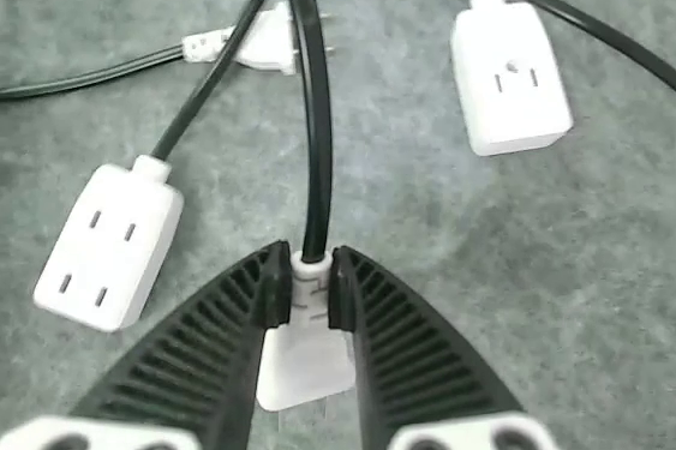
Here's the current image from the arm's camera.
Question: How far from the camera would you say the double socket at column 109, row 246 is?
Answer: About 17.1 cm.

